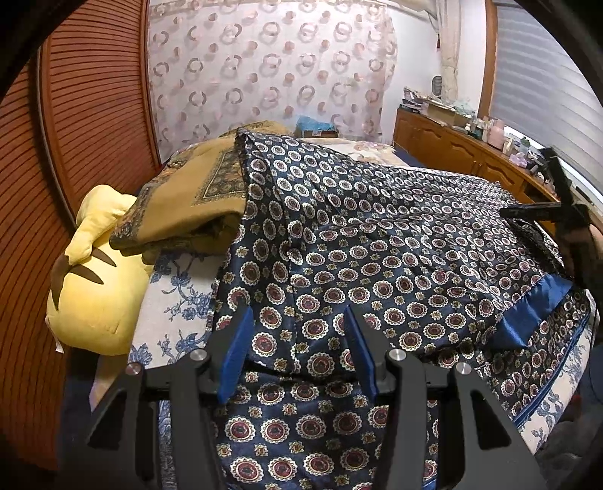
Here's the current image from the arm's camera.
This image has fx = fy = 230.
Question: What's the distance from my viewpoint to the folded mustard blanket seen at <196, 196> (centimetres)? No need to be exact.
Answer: 18 centimetres

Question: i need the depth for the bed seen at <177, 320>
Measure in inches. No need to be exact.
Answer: 6 inches

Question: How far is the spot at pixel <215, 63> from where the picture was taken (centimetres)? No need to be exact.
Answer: 133 centimetres

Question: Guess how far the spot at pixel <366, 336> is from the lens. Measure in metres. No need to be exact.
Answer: 0.09 metres

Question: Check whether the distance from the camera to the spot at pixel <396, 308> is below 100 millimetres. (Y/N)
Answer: N

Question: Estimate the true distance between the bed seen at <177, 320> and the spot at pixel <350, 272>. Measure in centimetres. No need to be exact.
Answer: 13 centimetres

